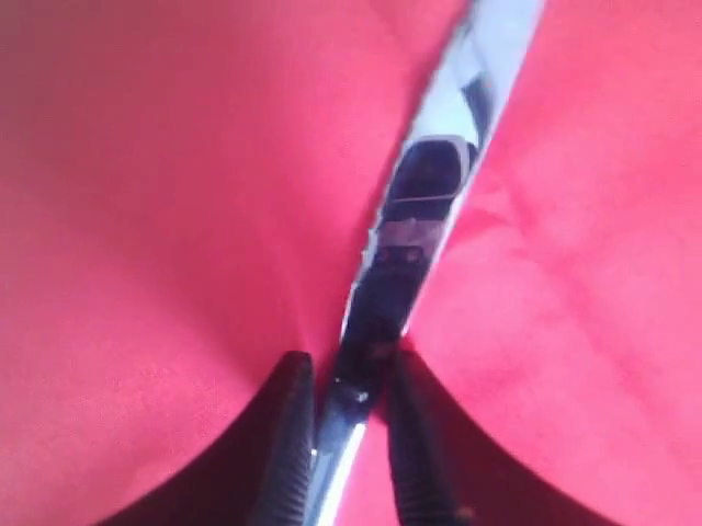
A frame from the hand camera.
1. Tell me the distance from the viewpoint to the surface at [315, 326]. In mm, please. Return JSON.
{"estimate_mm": 120}
2. Can you measure the surface at [249, 196] to the surface at [290, 227]? In mm, please. Return JSON.
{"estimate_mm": 11}
3. Along the viewing direction, how far away is the surface at [636, 48]? In mm, please. Return JSON.
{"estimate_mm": 108}
4. The surface at [314, 308] to the surface at [315, 326], how far? In mm, please. Return JSON.
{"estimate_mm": 4}
